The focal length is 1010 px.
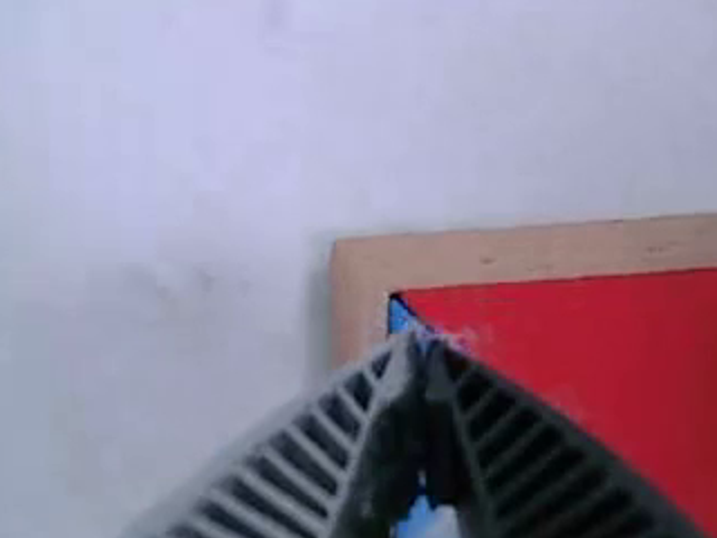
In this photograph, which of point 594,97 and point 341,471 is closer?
point 341,471

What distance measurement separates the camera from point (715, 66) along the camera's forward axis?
0.172 metres

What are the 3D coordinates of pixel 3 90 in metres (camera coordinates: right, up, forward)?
(-0.065, 0.033, 0.194)

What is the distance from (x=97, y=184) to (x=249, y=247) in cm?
3.1

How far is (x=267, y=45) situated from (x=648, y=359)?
88 millimetres

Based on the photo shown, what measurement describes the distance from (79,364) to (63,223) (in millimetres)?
25

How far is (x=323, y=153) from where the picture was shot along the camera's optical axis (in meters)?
0.182

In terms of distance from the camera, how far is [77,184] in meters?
0.190

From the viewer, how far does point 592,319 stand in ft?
0.539

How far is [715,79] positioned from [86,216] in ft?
0.378

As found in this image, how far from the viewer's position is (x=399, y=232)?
178 mm

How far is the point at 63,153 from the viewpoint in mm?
191

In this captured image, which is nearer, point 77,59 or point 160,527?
point 160,527

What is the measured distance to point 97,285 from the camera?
0.613ft

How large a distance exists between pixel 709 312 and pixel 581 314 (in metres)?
0.021

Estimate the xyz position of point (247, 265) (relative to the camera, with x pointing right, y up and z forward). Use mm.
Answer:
(-19, 1, 182)

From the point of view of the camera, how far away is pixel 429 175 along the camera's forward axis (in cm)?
17.9

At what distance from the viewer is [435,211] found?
17.8 centimetres

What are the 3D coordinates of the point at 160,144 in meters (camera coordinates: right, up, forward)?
(-0.036, 0.023, 0.188)

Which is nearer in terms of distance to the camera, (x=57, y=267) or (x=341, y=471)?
(x=341, y=471)

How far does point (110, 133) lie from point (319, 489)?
0.105 meters
